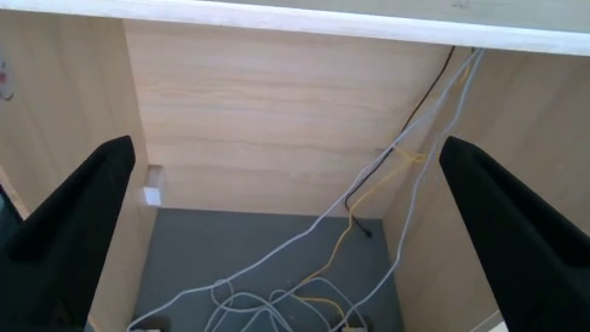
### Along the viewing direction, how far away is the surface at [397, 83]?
Looks like 95.6 centimeters.

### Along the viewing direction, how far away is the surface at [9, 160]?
Looks like 44.9 centimeters.

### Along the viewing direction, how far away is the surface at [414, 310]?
Looks like 109.4 centimeters.

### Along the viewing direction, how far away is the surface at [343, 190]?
Looks like 123.3 centimeters.

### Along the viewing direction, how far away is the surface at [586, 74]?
Looks like 62.8 centimeters.

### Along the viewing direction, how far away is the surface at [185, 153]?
Looks like 109.0 centimeters.

